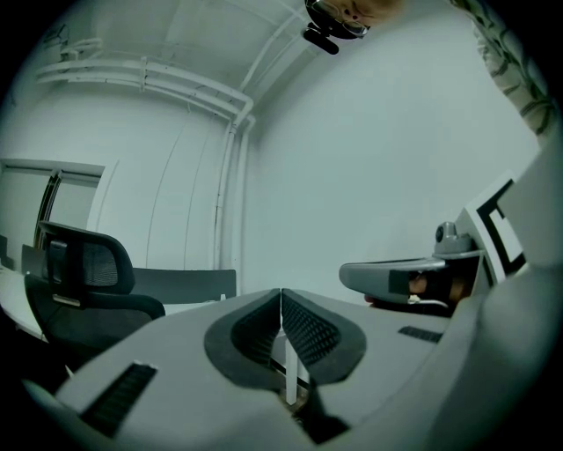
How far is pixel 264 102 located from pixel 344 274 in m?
2.637

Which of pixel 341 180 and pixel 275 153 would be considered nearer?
pixel 341 180

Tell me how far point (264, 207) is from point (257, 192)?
0.280 m

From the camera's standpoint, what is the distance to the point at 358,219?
24.86 inches

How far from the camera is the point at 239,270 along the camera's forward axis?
1.087 metres

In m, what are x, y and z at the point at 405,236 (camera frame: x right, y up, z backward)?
(0.529, -0.049, -0.445)

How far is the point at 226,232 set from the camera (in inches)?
46.62

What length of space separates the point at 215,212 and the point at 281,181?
0.656 m

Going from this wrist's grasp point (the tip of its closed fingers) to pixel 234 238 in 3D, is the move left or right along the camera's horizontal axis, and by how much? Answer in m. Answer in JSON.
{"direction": "left", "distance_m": 0.432}

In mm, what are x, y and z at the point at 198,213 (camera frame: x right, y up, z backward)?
(-729, 100, -1045)

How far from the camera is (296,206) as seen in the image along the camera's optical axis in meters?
0.999

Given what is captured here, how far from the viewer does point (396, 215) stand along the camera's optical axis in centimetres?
48.7

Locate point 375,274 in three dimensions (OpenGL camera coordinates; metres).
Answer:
(0.088, -0.047, -0.106)

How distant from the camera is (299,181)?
1003 mm

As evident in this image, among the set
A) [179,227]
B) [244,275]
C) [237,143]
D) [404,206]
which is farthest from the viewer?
[237,143]

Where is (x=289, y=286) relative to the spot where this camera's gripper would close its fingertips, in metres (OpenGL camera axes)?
(0.051, -0.408, -0.829)

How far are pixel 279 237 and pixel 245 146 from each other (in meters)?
1.205

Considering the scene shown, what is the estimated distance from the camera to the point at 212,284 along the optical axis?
896mm

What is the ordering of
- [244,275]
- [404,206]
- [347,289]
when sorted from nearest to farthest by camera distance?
[404,206] < [347,289] < [244,275]

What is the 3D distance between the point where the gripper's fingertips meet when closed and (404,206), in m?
0.650

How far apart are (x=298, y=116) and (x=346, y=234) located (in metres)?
1.243

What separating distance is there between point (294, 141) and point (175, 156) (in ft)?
3.704

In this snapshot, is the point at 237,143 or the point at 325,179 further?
the point at 237,143

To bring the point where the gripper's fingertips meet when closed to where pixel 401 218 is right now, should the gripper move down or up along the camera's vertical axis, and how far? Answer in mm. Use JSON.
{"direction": "up", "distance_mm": 81}

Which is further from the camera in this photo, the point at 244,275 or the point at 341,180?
the point at 244,275

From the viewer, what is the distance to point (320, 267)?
2.520 ft

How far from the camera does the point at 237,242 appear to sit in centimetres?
115.1
